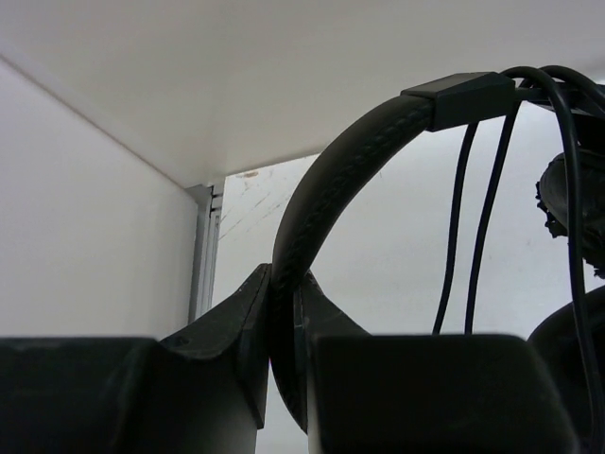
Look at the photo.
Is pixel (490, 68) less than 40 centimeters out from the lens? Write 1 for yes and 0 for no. 0
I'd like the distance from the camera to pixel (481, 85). 11 centimeters
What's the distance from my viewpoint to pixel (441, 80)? 12 centimeters
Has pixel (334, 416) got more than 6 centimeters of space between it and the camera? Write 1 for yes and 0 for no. 0
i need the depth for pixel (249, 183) 67 centimeters
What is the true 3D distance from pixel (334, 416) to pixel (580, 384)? 18 centimeters
